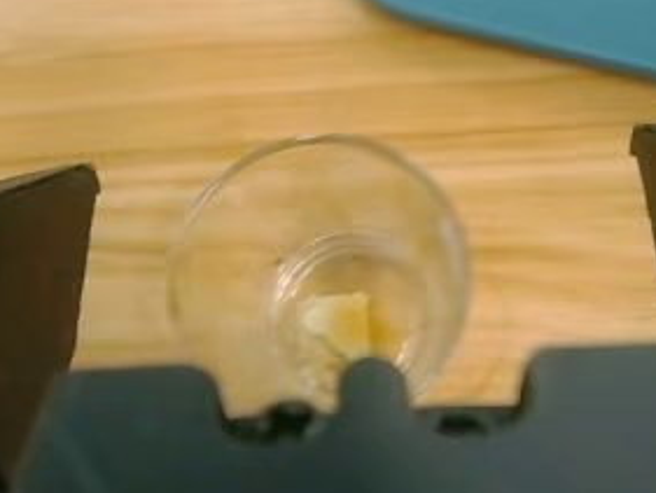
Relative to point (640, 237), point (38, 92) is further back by 0.055 m.
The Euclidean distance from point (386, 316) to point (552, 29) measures 0.126 m.
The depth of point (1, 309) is 0.091 m.
